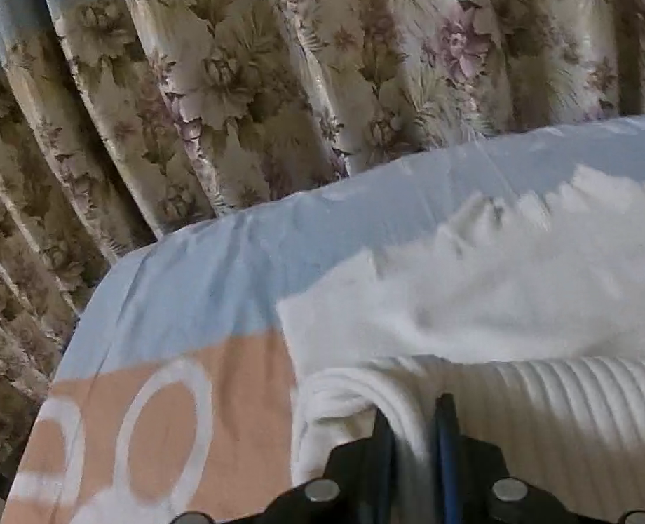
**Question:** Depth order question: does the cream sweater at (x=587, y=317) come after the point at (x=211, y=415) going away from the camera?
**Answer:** no

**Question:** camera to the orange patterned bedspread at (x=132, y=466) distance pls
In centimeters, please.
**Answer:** approx. 28.3 centimeters

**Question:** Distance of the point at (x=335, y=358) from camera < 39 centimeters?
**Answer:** yes

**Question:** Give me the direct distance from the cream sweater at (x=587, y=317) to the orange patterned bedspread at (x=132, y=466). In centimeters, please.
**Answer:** approx. 34.0 centimeters

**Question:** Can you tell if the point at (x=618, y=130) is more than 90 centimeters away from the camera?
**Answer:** no

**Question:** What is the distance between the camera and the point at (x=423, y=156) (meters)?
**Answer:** approx. 0.504 meters

